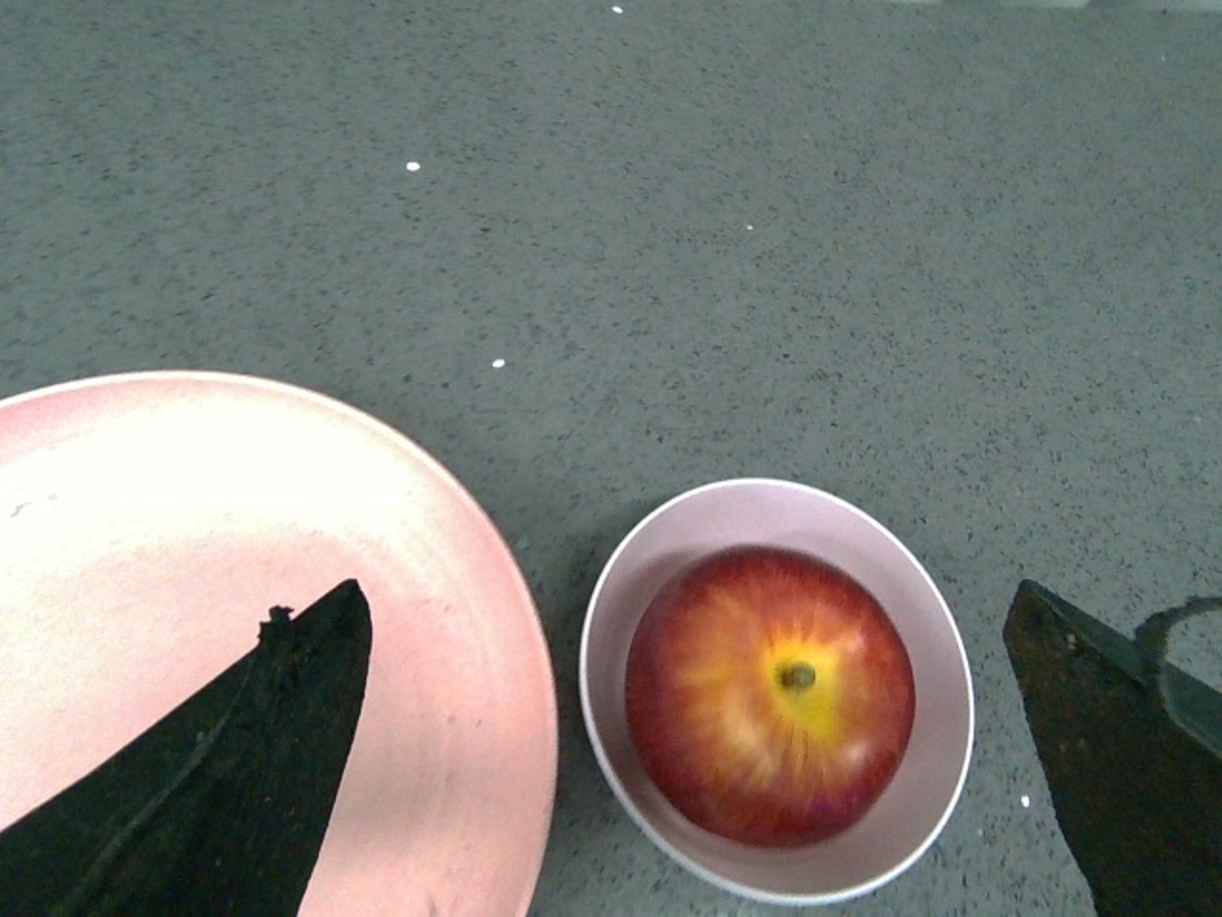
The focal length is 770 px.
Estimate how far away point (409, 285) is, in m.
0.310
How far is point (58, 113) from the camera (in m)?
0.316
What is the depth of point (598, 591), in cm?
21.8
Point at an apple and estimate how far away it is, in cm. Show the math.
Pixel: (770, 696)
Endpoints: (769, 547), (769, 845)
Apparent size = 845 - 547 = 298 px
Actual size ~ 7.7 cm
Distance = focal length * actual size / apparent size = 770 * 7.7 / 298 = 19.9 cm
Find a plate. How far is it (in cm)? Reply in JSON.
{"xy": [176, 505], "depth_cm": 24.0}
